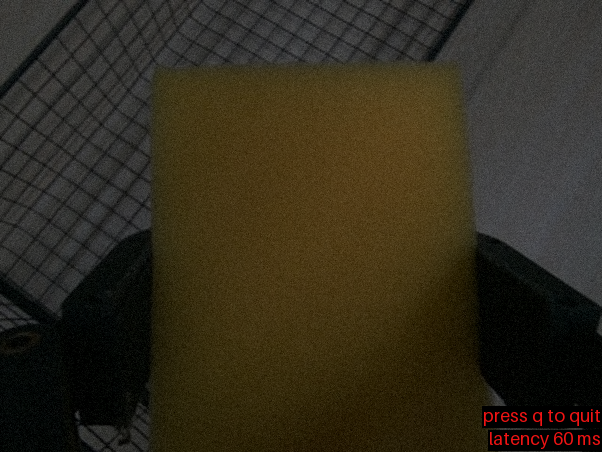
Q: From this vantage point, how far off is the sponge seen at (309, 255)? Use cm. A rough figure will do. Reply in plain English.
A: 8 centimeters from the camera.
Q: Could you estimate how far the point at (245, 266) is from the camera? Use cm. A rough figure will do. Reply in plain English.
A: I'd say 8 centimeters.
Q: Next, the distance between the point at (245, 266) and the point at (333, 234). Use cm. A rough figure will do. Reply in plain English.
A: Looks like 2 centimeters.
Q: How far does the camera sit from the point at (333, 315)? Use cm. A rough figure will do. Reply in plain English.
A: 8 centimeters or so.
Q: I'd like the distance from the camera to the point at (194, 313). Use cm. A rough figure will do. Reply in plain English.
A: About 8 centimeters.
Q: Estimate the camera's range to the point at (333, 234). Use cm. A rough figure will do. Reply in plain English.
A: Roughly 8 centimeters.
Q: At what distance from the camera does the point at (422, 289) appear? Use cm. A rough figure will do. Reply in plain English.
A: About 8 centimeters.
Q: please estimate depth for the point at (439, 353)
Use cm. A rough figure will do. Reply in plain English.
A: About 8 centimeters from the camera.
